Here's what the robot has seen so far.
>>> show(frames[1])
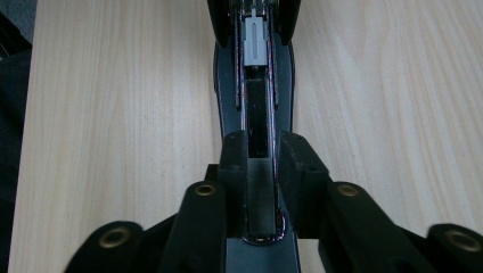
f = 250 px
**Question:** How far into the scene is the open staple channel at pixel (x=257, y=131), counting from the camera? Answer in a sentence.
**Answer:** The open staple channel at pixel (x=257, y=131) sits 11.5 cm from the camera.

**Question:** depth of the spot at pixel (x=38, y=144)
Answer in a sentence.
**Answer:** From the viewpoint of this photo, the spot at pixel (x=38, y=144) is 17.1 cm away.

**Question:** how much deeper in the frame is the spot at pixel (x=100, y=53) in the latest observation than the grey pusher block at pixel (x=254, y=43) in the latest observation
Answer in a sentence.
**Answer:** The distance from the camera to the spot at pixel (x=100, y=53) in the latest observation minus the distance to the grey pusher block at pixel (x=254, y=43) in the latest observation comes out to 5.1 cm.

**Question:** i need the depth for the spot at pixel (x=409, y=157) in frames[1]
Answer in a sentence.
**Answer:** The spot at pixel (x=409, y=157) in frames[1] has a depth from the camera of 15.8 cm.

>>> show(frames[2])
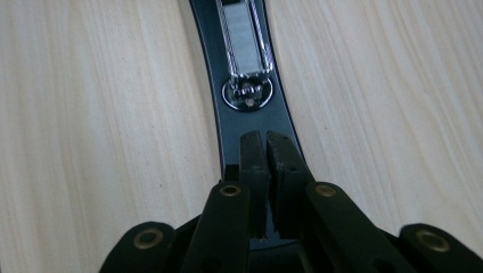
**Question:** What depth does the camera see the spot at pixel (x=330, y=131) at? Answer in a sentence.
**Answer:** The range from the camera to the spot at pixel (x=330, y=131) is 15.2 cm.

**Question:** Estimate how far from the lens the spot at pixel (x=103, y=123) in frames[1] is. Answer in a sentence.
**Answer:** Measured from the camera, the spot at pixel (x=103, y=123) in frames[1] is 17.2 cm away.

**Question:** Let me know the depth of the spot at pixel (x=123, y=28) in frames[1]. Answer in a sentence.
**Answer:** The spot at pixel (x=123, y=28) in frames[1] appears at a camera distance of 18.8 cm.

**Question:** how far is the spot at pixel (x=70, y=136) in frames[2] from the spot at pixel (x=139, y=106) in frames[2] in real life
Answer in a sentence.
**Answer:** Measured point to point, the spot at pixel (x=139, y=106) in frames[2] and the spot at pixel (x=70, y=136) in frames[2] are 4.5 cm apart.

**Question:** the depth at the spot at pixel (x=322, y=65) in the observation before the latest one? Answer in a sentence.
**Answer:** The depth of the spot at pixel (x=322, y=65) in the observation before the latest one is 17.4 cm.

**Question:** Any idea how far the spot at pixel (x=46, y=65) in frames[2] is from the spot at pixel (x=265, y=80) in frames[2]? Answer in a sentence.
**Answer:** Going straight from the spot at pixel (x=46, y=65) in frames[2] to the spot at pixel (x=265, y=80) in frames[2] covers 13.7 cm.

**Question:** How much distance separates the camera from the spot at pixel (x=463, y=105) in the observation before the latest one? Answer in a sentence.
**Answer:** The distance between the lens and the spot at pixel (x=463, y=105) in the observation before the latest one is 16.4 cm.

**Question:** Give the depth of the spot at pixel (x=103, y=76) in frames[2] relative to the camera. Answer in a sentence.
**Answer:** The spot at pixel (x=103, y=76) in frames[2] lies at roughly 15.3 cm from the camera.

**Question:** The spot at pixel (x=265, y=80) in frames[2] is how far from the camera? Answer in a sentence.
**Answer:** The distance from the camera to the spot at pixel (x=265, y=80) in frames[2] is 13.6 cm.

